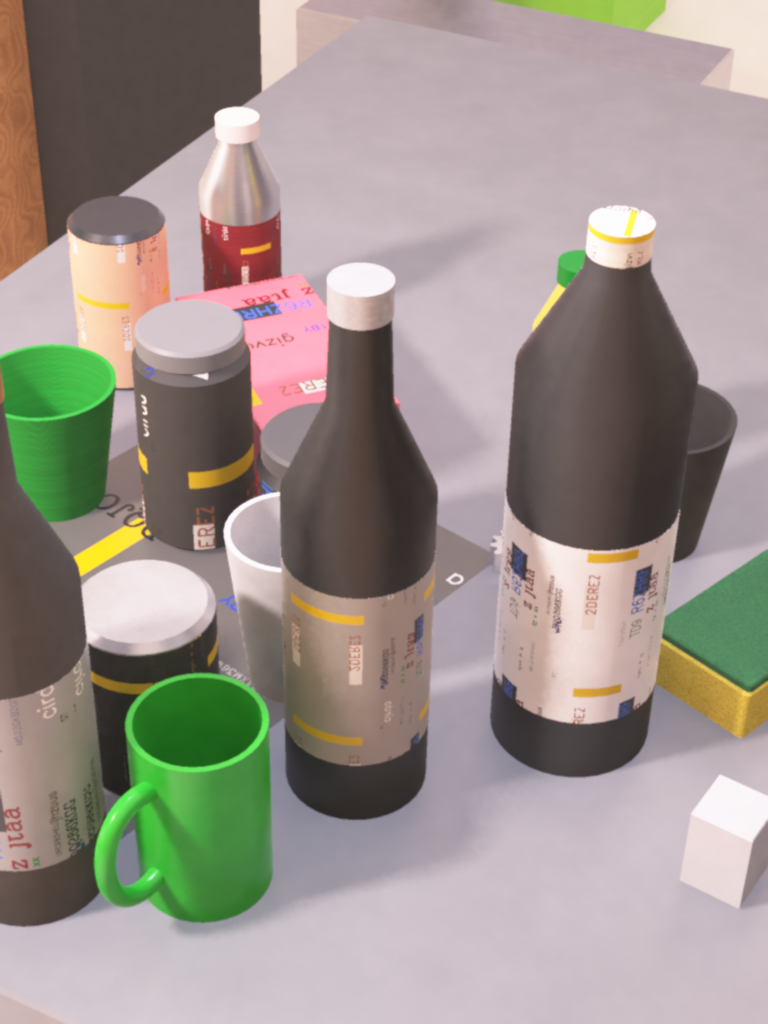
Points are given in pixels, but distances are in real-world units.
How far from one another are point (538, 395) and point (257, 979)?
0.31 m

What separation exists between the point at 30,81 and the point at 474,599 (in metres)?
1.40

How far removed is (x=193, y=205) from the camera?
1497mm

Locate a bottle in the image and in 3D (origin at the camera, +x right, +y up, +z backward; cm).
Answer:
[591, 510], at (10.0, 0.1, -86.8)

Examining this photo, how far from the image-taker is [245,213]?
4.104 feet

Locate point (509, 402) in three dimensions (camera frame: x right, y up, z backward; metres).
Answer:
(0.088, 0.077, -1.268)

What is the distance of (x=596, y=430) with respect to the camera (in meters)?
0.84

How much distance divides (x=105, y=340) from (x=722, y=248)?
517 millimetres

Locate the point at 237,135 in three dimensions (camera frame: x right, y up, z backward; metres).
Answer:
(-0.100, 0.256, -1.230)

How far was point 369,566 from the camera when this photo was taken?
846 mm

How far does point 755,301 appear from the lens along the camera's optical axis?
1.39m

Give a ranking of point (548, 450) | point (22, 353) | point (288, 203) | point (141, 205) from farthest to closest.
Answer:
point (288, 203), point (141, 205), point (22, 353), point (548, 450)

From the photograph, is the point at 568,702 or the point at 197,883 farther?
the point at 568,702

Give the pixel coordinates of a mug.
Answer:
(196, 809)

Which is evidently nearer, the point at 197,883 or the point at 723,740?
the point at 197,883

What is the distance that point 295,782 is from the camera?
95.4cm

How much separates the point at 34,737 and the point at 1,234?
158.8 centimetres

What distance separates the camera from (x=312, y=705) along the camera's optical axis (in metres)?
0.91

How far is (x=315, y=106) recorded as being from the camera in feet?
5.44
